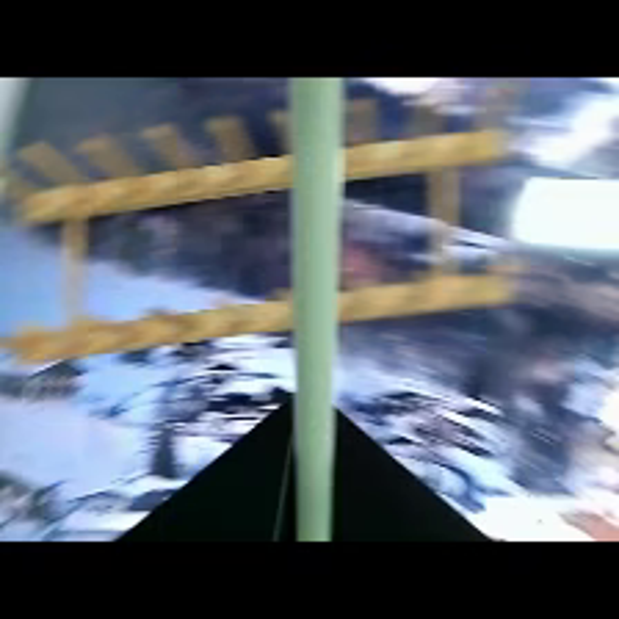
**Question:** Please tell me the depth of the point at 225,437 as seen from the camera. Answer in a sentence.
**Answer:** The depth of the point at 225,437 is 0.458 m.

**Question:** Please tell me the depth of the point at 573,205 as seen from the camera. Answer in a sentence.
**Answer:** The depth of the point at 573,205 is 0.445 m.

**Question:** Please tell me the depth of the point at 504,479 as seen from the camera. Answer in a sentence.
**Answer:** The depth of the point at 504,479 is 0.427 m.

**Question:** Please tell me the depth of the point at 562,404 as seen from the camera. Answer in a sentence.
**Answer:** The depth of the point at 562,404 is 0.428 m.

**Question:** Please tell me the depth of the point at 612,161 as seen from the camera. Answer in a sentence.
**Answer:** The depth of the point at 612,161 is 0.445 m.

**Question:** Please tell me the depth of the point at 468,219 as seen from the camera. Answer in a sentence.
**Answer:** The depth of the point at 468,219 is 0.454 m.

